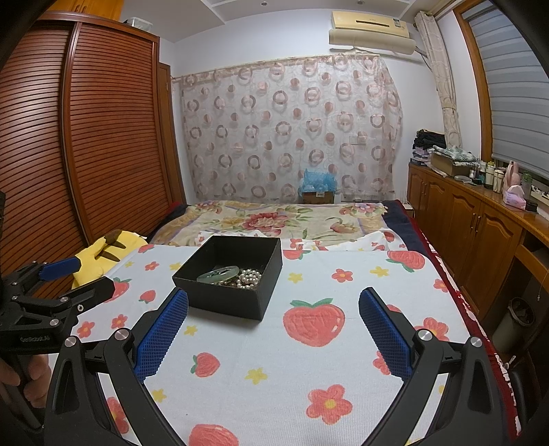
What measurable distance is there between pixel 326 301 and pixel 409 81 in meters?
2.362

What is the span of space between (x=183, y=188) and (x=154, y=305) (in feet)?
7.533

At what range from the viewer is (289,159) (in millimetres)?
2041

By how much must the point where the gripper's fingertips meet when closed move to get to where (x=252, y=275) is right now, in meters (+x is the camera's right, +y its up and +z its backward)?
(-0.032, -0.029, -0.182)

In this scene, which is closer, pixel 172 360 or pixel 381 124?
pixel 172 360

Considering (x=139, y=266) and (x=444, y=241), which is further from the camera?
(x=444, y=241)

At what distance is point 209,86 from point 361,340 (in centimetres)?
243.5

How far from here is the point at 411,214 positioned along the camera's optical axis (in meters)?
1.794

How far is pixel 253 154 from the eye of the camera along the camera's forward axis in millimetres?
2070

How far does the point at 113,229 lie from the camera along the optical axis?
846 millimetres

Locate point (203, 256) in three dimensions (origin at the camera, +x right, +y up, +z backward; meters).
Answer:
(-0.119, -0.043, -0.345)

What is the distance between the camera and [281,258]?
34.7 cm

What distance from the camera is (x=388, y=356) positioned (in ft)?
0.210

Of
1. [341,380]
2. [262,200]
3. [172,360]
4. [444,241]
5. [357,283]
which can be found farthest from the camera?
[262,200]

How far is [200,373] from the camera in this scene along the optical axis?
188 mm

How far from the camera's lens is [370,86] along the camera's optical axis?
1537 millimetres

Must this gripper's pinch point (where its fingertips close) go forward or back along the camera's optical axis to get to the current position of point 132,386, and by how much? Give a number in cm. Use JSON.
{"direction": "back", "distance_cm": 9.2}

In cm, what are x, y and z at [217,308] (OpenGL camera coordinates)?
(-7.7, -10.5, -27.1)

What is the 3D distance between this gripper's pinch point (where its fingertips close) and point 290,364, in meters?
0.129

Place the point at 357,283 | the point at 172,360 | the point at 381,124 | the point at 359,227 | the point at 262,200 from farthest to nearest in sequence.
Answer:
the point at 262,200 → the point at 381,124 → the point at 359,227 → the point at 357,283 → the point at 172,360

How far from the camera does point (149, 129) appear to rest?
105.6 cm

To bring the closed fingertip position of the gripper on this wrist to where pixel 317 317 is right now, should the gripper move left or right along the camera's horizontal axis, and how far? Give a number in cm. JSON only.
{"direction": "right", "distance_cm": 5.6}

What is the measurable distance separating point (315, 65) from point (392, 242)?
5.983ft

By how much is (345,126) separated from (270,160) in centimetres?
83.2

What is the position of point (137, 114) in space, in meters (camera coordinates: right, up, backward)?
(-0.810, 0.698, -0.916)

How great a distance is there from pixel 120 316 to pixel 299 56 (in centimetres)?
230.3

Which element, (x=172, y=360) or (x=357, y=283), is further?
(x=357, y=283)
